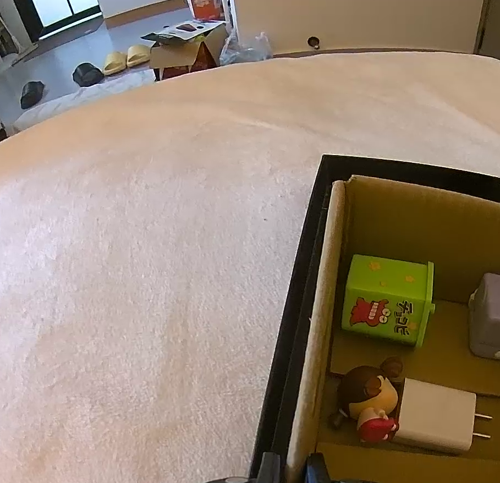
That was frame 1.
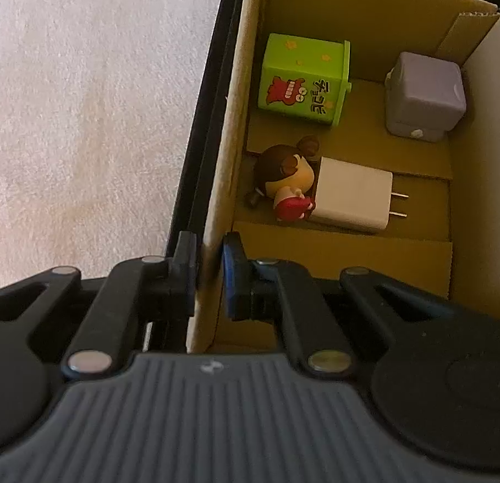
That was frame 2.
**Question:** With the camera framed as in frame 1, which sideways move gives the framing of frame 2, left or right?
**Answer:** right

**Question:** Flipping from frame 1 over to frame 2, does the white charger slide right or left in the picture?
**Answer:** left

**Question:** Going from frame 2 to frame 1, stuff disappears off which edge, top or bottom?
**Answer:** bottom

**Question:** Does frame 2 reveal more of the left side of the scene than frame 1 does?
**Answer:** no

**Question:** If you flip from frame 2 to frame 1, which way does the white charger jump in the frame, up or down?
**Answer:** down

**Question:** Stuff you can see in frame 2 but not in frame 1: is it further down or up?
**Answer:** down

